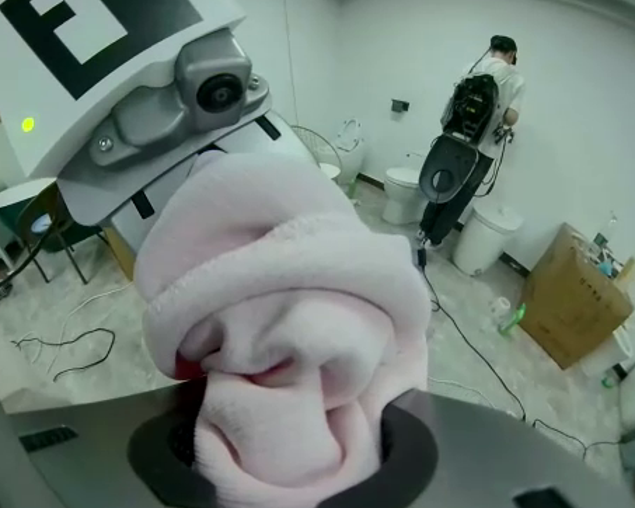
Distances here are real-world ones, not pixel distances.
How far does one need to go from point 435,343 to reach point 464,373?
220 mm

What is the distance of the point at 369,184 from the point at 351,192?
1.832 feet

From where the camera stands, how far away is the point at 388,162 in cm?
248.2

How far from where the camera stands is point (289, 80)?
2186 millimetres

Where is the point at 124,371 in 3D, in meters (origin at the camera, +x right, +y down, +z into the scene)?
(-0.830, 0.515, 0.609)

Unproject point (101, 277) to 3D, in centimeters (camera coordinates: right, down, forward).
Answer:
(-140.0, 13.6, 95.0)

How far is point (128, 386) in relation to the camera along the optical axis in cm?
56.9

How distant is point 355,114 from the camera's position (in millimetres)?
2549

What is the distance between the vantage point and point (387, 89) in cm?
210.1

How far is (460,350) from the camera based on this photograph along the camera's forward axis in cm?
99.8

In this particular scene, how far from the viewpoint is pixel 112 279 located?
0.959 m

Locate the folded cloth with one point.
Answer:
[279,383]

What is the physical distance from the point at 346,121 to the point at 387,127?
514 millimetres

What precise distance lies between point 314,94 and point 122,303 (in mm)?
3078

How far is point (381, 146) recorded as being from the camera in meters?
2.469

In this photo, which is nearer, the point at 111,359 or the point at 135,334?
the point at 111,359

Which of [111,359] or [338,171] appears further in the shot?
[338,171]
